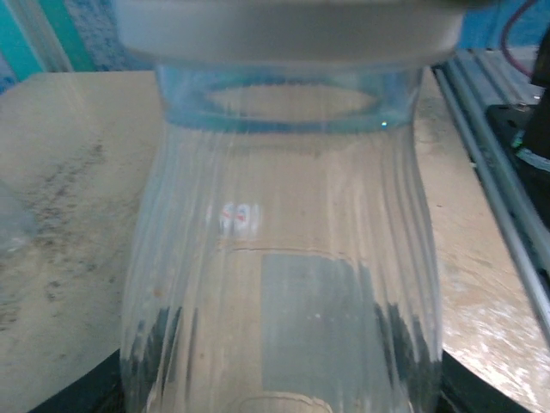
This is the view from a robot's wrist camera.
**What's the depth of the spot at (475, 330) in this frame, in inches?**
Around 8.5 in.

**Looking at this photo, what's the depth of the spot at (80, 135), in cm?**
Estimated at 44.5 cm.

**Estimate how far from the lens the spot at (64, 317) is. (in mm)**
246 mm from the camera.

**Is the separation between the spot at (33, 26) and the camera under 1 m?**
Yes.

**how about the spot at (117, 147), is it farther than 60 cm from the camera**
No.

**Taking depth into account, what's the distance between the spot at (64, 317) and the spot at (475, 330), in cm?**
Roughly 28.9 cm.

